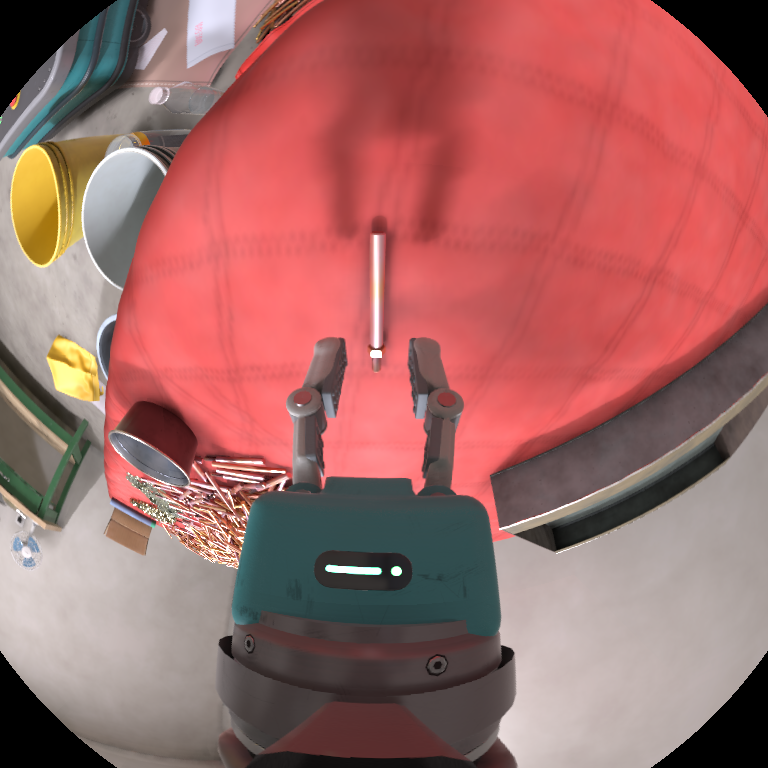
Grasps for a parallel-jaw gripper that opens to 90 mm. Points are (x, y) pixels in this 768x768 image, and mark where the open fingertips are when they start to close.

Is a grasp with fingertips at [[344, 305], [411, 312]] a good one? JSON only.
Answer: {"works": true}

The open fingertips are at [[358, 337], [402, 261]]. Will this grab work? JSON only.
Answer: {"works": false, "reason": "slips"}

